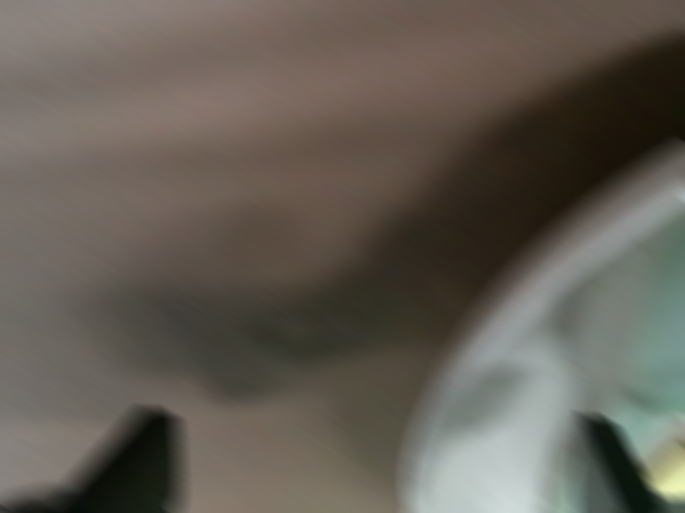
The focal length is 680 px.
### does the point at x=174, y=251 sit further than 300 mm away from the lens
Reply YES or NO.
NO

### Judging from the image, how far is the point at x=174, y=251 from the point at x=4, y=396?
62 mm

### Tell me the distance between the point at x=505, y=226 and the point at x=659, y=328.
37 mm

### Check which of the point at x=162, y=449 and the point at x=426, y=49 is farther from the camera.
the point at x=162, y=449

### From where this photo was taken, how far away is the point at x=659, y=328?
130 mm

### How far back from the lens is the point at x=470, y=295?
146 mm

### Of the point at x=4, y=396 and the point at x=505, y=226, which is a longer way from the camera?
the point at x=4, y=396

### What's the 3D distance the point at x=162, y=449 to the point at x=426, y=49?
100 mm

